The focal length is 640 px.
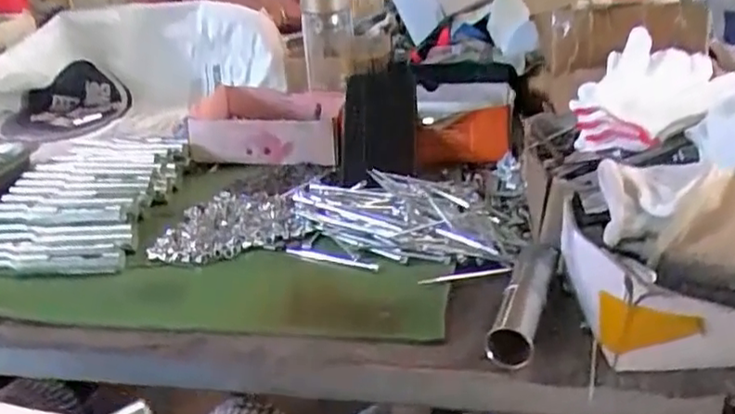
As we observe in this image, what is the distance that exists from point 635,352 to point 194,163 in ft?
1.697

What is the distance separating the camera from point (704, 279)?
1.128 feet

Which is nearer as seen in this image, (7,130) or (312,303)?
(312,303)

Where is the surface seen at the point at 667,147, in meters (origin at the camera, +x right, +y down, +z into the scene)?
(0.225, -0.045, 0.476)

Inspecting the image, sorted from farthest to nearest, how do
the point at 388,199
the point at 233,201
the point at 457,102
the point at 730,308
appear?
the point at 457,102 > the point at 233,201 > the point at 388,199 > the point at 730,308

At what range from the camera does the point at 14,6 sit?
53.99 inches

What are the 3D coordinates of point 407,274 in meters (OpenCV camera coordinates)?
(0.031, 0.051, 0.484)

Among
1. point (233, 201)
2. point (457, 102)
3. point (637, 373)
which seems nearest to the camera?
point (637, 373)

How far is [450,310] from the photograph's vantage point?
0.454 meters

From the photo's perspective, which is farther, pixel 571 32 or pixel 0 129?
pixel 0 129

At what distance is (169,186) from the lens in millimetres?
654

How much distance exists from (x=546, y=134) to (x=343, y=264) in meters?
0.214

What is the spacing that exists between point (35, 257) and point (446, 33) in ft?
1.748

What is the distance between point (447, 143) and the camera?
693mm

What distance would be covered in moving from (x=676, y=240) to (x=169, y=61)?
0.866 m

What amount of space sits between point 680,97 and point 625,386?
11.12 inches

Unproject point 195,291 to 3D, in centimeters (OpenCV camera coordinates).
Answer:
(-13.4, 6.6, 49.5)

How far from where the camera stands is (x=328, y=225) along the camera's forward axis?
0.547 metres

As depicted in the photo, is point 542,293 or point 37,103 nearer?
point 542,293

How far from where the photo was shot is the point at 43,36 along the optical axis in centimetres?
95.3

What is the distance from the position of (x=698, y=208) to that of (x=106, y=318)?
0.403 metres

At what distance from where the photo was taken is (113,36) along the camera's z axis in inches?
42.43

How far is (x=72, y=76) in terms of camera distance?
3.152ft
